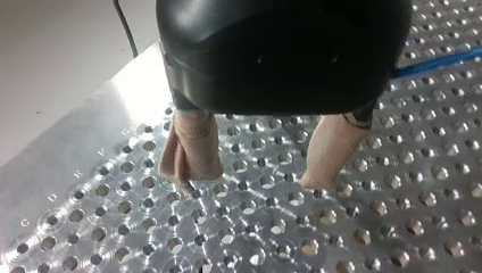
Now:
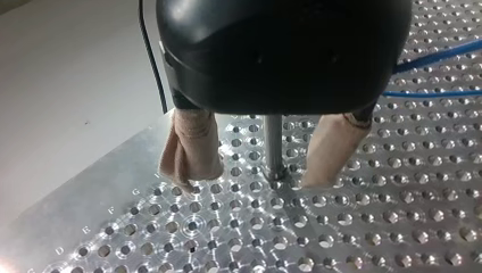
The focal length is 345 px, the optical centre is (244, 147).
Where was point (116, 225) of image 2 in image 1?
[86, 188]
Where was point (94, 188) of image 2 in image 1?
[55, 153]
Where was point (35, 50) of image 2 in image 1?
out of view
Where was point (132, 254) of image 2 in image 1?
[108, 214]
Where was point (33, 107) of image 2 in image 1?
out of view
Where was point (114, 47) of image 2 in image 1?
[50, 34]
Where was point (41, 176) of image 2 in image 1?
out of view
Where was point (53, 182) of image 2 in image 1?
out of view
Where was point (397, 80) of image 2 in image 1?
hidden
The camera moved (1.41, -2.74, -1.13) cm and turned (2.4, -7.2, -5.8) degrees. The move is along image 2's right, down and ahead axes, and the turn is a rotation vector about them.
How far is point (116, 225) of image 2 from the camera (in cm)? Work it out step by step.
In image 1: (86, 188)
Lens distortion: small
Corrected for the turn = (86, 188) rotated by (-2.4, 7.2, 5.8) degrees = (131, 187)
Disparity in y = 187 − 225 = -38 px
Pixels from centre = 187 − 147 = 40 px
Depth = (focal length × move down − pixels from centre × move ahead) / disparity = (345 × (-2.74) − 40 × (-1.13)) / (-38) = (-945.3 − (-45.2)) / (-38) = -900.1 / (-38) = 23.7 cm
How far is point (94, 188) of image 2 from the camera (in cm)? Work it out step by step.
In image 1: (55, 153)
Lens distortion: small
Corrected for the turn = (55, 153) rotated by (-2.4, 7.2, 5.8) degrees = (107, 151)
Disparity in y = 151 − 188 = -37 px
Pixels from centre = 151 − 147 = 4 px
Depth = (focal length × move down − pixels from centre × move ahead) / disparity = (345 × (-2.74) − 4 × (-1.13)) / (-37) = (-945.3 − (-4.52)) / (-37) = -940.78 / (-37) = 25.4 cm
